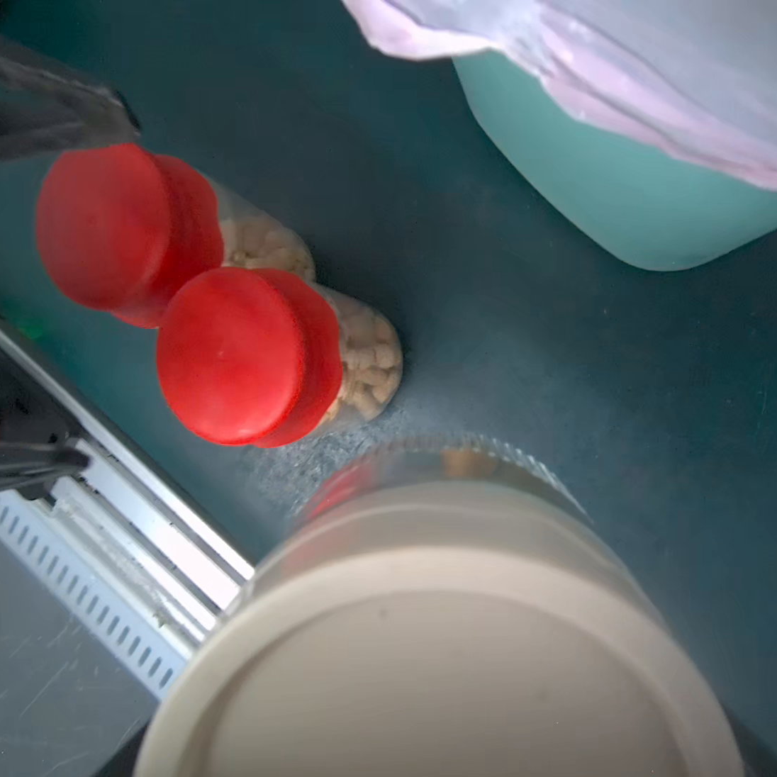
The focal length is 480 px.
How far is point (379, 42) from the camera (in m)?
0.10
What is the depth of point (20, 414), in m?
0.35
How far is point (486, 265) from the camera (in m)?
0.29
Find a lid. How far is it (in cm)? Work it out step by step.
Location: (249, 341)
Edges: (157, 354), (339, 358)
Apparent size = sqrt((339 - 157)^2 + (358 - 354)^2) = 182 px
True size ≈ 7.0 cm
Distance from the camera = focal length * true size / apparent size = 480 * 7.0 / 182 = 18.5 cm
